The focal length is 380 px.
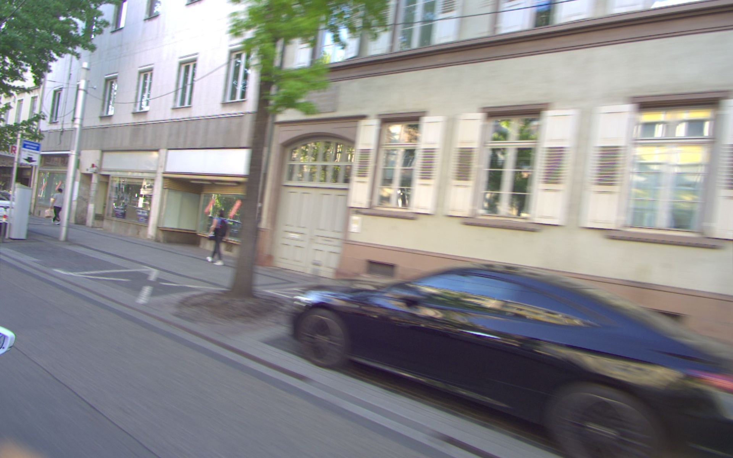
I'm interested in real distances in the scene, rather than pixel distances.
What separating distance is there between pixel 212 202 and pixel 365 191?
7.41 meters

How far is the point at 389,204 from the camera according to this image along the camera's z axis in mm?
10520

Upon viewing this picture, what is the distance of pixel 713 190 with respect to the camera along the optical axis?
659 cm

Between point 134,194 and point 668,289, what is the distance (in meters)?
22.8

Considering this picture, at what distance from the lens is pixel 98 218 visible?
19.9 metres

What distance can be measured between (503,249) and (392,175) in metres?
4.62

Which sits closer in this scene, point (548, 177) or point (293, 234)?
point (548, 177)

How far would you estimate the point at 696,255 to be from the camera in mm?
6655

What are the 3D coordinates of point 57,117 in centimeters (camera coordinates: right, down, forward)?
(-1833, -689, 2223)

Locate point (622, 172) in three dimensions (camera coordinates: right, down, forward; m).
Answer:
(4.90, -1.24, 7.26)

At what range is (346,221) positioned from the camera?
10.6m

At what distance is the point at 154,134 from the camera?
16.2 metres

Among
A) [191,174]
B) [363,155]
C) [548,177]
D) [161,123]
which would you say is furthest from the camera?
[161,123]

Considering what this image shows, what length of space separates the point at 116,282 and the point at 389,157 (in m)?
7.33

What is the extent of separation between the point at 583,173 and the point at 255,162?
6416mm

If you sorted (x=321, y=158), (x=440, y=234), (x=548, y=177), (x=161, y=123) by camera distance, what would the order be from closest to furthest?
1. (x=548, y=177)
2. (x=440, y=234)
3. (x=321, y=158)
4. (x=161, y=123)

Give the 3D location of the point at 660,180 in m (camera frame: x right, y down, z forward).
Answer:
(5.87, -1.14, 7.57)

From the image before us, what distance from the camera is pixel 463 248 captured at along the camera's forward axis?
885 centimetres

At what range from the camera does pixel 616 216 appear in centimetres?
726

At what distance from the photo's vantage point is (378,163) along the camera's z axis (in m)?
10.4

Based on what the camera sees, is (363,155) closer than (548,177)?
No

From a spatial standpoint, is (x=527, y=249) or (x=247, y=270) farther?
(x=527, y=249)

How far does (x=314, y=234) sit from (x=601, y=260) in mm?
7588
